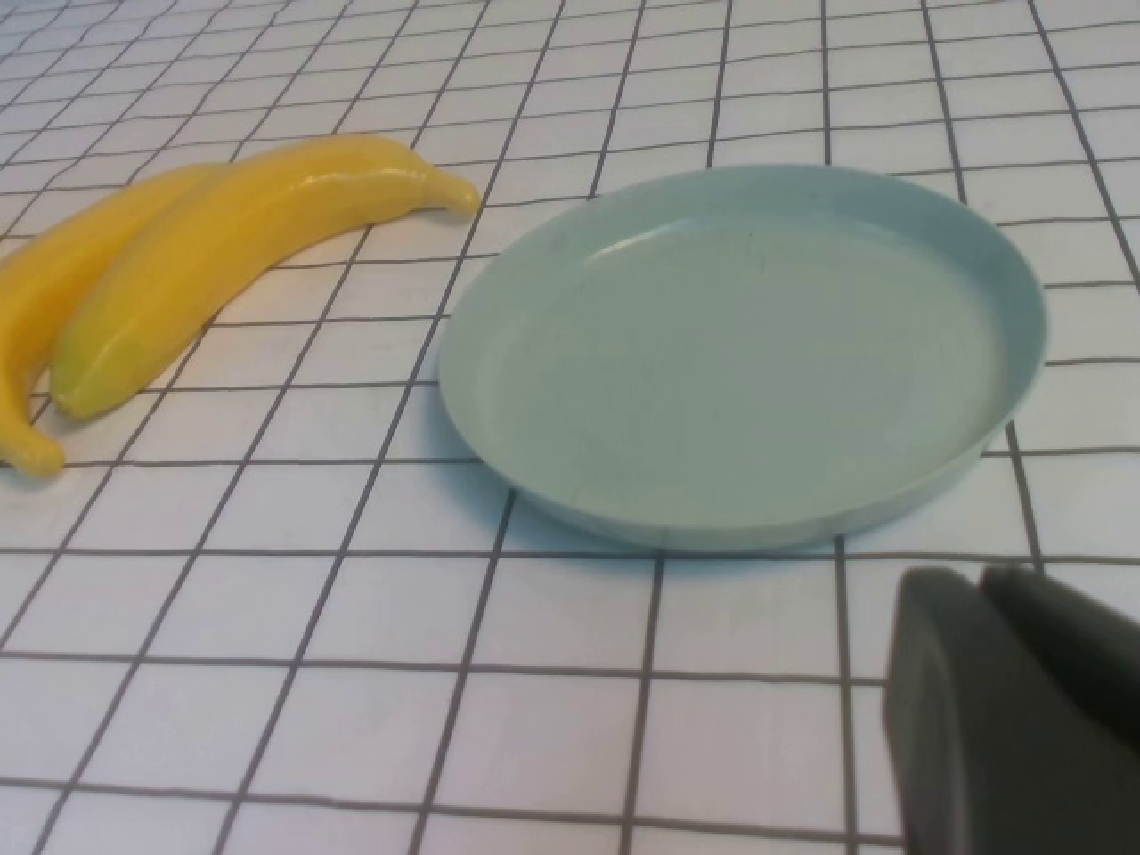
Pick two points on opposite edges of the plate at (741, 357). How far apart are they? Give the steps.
Actual size: about 19.1 cm
Edge pixels: (440, 370), (1045, 346)
Size in pixels = sqrt((1045 - 440)^2 + (370 - 346)^2) = 605 px
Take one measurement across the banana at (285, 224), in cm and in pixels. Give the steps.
Actual size: about 16.6 cm
Edge pixels: (56, 349), (415, 155)
Size in pixels = sqrt((415 - 56)^2 + (349 - 155)^2) = 408 px
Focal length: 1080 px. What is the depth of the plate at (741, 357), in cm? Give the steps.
Depth = focal length * actual size / size in pixels = 1080 * 19.1 / 605 = 34.1 cm
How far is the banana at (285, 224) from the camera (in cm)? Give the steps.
Depth = focal length * actual size / size in pixels = 1080 * 16.6 / 408 = 43.9 cm
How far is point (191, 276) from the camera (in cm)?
41.3
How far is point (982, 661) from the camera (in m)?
0.083
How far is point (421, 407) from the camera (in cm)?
38.1
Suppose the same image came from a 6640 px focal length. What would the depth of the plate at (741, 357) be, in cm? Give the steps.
Depth = focal length * actual size / size in pixels = 6640 * 19.1 / 605 = 209.6 cm
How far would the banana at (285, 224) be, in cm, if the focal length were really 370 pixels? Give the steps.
Depth = focal length * actual size / size in pixels = 370 * 16.6 / 408 = 15.1 cm
